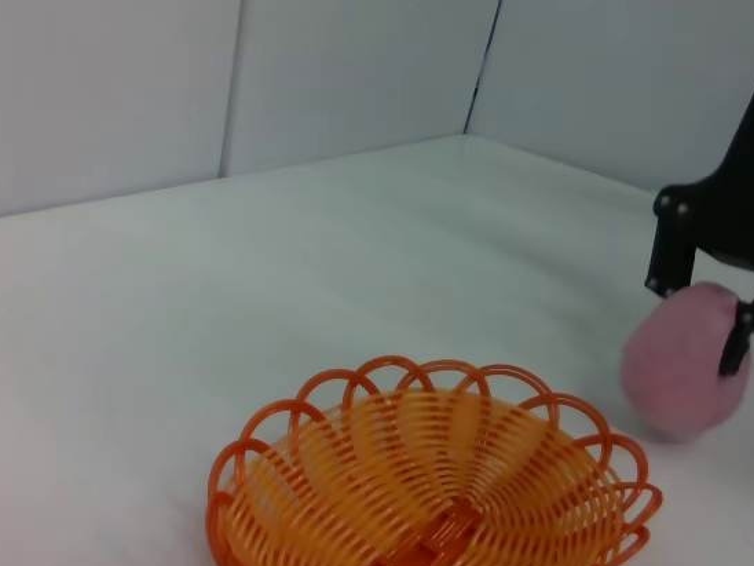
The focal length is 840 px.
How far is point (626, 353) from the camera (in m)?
0.396
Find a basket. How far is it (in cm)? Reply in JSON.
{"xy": [420, 519], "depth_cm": 30.4}
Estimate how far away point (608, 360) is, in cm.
46.3
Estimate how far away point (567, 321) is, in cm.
50.1
